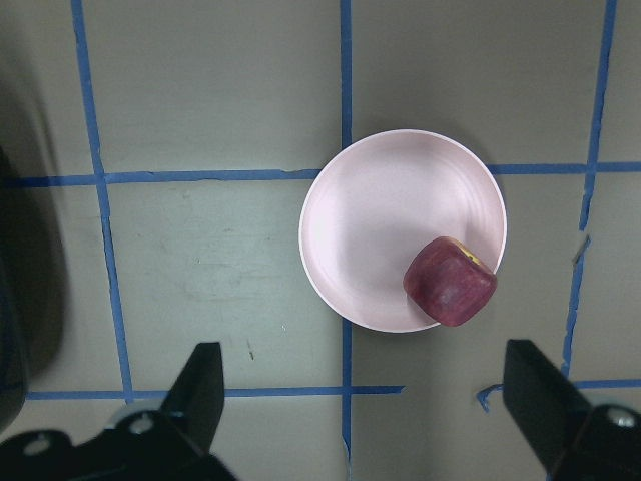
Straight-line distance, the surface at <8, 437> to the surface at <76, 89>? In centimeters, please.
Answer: about 39.5cm
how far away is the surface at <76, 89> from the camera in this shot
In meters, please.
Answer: about 0.432m
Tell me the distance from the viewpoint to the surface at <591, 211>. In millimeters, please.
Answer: about 469mm
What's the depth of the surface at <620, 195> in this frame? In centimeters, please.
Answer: about 46.6cm
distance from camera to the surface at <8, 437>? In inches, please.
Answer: about 20.7in
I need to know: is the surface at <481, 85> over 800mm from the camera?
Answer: no
